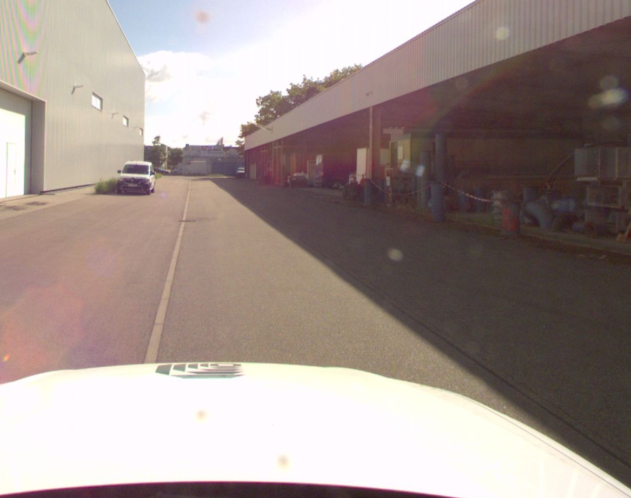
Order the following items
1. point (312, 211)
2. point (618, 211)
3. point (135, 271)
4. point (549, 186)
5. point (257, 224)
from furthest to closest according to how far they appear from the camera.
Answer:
point (312, 211) → point (549, 186) → point (257, 224) → point (618, 211) → point (135, 271)

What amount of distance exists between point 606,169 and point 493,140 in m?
12.5

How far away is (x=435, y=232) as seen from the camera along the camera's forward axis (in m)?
12.6

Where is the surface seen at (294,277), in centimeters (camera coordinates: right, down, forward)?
(-35, 37, 751)

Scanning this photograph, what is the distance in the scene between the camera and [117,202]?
20.8m

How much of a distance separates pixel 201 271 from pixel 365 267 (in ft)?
7.95

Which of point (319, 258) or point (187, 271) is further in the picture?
point (319, 258)

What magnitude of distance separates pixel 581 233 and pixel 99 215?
1223 cm

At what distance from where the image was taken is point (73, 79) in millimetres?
27002

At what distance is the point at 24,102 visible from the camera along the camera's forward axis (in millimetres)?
20692

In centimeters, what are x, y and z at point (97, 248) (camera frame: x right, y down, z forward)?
(-400, 5, 912)

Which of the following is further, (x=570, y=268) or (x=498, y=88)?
(x=498, y=88)

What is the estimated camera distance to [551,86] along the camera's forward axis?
76.7 feet

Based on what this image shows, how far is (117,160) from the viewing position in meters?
45.1

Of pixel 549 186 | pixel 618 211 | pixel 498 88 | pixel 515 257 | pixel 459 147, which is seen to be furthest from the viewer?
pixel 498 88

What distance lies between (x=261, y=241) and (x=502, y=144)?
653 inches

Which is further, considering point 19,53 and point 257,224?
point 19,53

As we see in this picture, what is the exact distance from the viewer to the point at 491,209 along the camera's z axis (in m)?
15.3

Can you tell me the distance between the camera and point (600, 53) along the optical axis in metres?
15.2

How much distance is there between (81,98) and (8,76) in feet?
41.8

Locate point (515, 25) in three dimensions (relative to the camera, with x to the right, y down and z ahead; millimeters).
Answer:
(4340, -5011, 12568)

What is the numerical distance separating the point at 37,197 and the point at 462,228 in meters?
16.3

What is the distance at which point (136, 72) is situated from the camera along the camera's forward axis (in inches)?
2255
